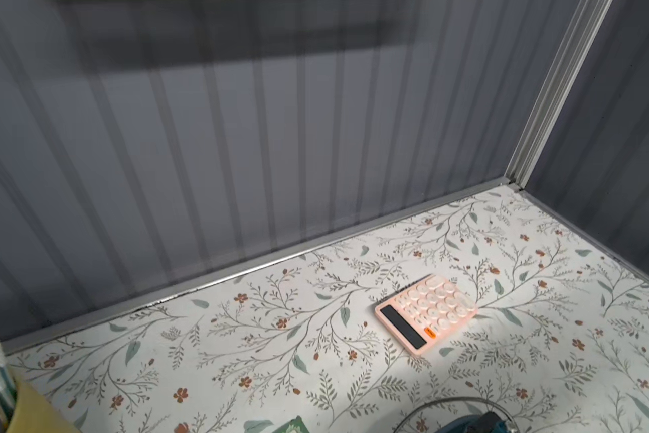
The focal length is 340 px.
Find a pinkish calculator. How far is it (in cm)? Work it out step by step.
Location: (428, 312)
Edges: (411, 285), (444, 340)
Size in the image = sqrt((444 - 411)^2 + (340 - 285)^2) = 64 px
Physical size ≈ 8.8 cm
Distance = focal length * physical size / size in the image = 340 * 8.8 / 64 = 46.8 cm
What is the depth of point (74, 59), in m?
0.319
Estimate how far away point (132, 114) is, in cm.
36.8
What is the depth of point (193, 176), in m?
0.443
